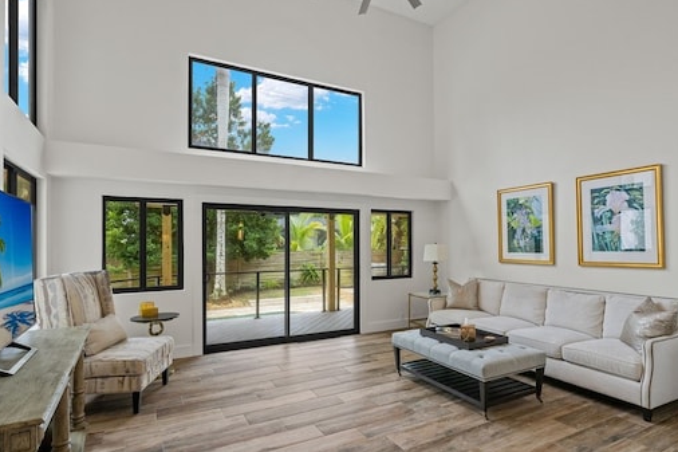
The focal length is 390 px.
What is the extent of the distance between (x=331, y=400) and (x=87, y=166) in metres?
3.53

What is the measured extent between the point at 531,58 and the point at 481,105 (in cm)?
92

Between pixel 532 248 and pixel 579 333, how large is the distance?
4.64ft

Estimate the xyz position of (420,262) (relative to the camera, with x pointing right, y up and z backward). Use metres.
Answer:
(1.38, -0.62, -6.58)

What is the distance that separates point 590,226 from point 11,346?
5254 millimetres

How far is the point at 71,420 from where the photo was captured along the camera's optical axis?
113 inches

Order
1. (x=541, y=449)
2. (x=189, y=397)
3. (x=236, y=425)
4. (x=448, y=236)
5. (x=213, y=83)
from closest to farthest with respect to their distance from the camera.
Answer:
(x=541, y=449), (x=236, y=425), (x=189, y=397), (x=213, y=83), (x=448, y=236)

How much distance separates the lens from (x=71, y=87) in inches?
183

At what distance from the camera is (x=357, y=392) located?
3.59 m

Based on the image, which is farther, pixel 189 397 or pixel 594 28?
pixel 594 28

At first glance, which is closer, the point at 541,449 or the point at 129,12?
the point at 541,449

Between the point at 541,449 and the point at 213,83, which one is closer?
the point at 541,449

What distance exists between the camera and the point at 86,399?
349 centimetres

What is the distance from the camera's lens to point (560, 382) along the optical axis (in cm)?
374

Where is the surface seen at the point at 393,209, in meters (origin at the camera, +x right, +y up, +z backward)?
(0.90, 0.25, -6.41)

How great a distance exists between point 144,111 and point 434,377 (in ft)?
14.9

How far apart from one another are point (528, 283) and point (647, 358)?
2.18 metres

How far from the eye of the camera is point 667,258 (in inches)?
147

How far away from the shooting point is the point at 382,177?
19.5 feet

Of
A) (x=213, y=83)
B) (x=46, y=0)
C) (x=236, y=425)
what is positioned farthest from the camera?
(x=213, y=83)

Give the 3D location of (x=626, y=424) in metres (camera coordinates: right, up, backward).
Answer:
(2.21, -1.52, -2.86)

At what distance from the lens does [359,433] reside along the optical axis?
279cm

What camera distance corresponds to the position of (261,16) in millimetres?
5789
